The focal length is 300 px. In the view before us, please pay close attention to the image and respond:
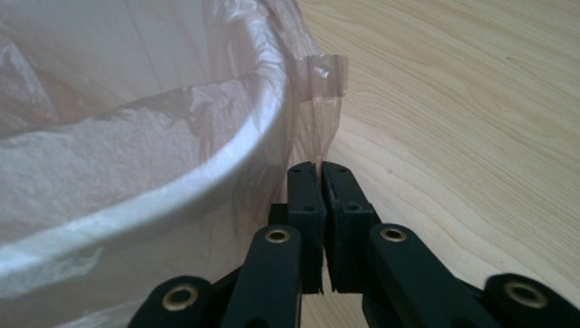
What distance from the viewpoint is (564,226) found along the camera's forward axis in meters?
0.192

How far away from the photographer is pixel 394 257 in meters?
0.061

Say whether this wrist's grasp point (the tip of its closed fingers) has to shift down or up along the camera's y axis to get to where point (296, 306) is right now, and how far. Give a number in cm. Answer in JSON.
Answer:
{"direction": "down", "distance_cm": 1.7}

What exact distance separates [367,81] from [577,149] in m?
0.172

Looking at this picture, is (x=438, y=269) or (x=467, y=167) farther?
(x=467, y=167)

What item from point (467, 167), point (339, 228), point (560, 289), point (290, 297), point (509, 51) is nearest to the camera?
point (290, 297)

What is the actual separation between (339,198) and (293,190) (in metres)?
0.015

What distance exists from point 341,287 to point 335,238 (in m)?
0.014

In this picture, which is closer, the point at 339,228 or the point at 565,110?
the point at 339,228

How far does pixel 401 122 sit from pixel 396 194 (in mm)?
73

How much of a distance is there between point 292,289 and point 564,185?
24.8 centimetres

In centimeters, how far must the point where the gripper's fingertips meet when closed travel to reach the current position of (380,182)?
13.0

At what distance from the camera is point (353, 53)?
0.320 m

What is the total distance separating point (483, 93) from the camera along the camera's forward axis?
266 millimetres

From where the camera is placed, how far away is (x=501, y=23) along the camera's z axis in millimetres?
320

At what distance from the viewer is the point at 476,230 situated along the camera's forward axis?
19.7 centimetres

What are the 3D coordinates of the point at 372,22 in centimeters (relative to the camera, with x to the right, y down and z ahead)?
(9.9, -16.8, 35.1)

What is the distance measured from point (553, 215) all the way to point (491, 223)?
4.0cm

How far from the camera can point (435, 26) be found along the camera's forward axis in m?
0.331

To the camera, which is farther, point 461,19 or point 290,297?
point 461,19

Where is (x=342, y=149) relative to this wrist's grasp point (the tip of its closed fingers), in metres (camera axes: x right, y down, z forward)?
(0.036, -0.018, 0.136)

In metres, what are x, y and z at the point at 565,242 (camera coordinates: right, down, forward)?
(0.174, 0.050, 0.187)

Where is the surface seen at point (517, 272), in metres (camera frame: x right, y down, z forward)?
(0.139, 0.067, 0.180)

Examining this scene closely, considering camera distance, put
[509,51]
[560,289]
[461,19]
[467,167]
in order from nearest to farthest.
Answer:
[560,289], [467,167], [509,51], [461,19]

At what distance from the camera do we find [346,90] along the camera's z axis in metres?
0.289

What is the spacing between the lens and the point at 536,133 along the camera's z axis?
9.25 inches

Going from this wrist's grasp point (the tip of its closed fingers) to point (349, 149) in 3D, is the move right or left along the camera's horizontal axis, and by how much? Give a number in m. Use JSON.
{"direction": "right", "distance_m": 0.041}
